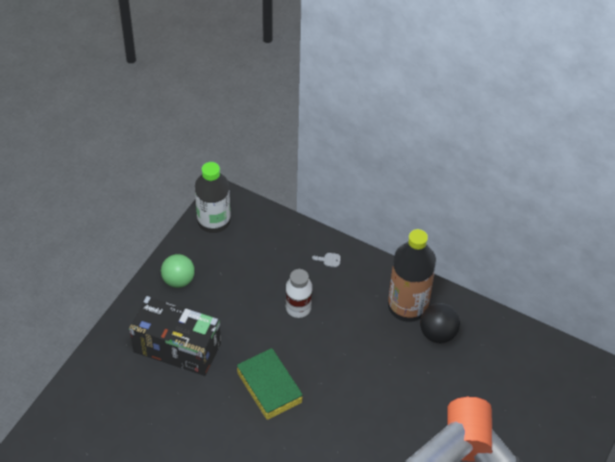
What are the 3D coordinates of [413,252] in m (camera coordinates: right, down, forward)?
(0.170, 0.035, 1.978)

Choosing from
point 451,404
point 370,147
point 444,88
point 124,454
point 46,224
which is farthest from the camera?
point 46,224

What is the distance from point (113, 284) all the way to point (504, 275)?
3.013ft

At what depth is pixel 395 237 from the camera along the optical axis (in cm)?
274.5

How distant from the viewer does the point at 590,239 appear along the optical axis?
2.425 meters

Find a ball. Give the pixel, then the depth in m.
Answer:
(177, 270), 2.091 m

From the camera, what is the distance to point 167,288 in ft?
6.994

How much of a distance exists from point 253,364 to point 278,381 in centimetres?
5.2

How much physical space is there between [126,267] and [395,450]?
3.841 ft

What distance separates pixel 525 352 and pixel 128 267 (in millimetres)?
1183

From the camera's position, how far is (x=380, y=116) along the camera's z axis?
2482 mm

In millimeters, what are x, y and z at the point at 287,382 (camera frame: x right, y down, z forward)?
(-32, 244, 1993)

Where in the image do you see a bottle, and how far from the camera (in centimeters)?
(299, 294), 204.9 centimeters

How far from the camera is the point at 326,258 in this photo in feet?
7.130

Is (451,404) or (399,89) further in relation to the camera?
(399,89)

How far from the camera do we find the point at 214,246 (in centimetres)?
218.8

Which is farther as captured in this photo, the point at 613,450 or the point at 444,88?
the point at 613,450

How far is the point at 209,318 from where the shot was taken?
200.7cm

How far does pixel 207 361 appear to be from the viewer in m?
2.007
